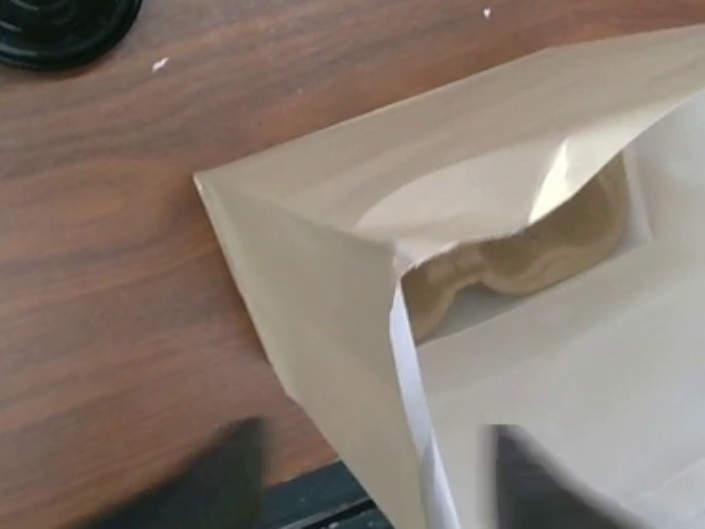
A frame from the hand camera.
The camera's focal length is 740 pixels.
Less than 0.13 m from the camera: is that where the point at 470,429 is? no
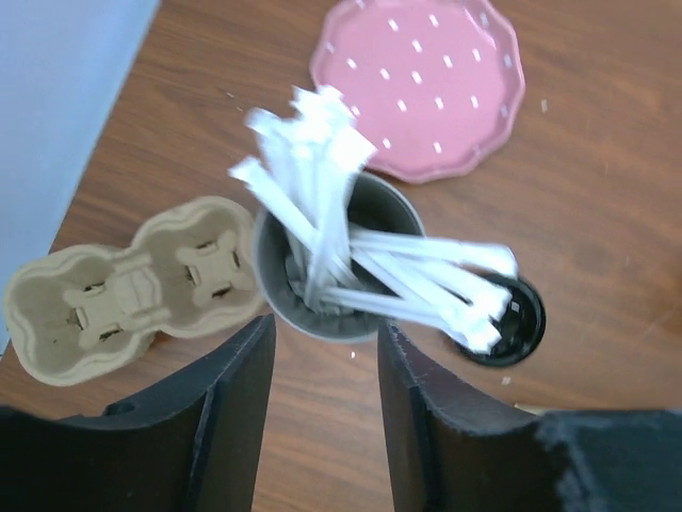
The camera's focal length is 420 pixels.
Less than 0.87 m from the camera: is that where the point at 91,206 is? yes
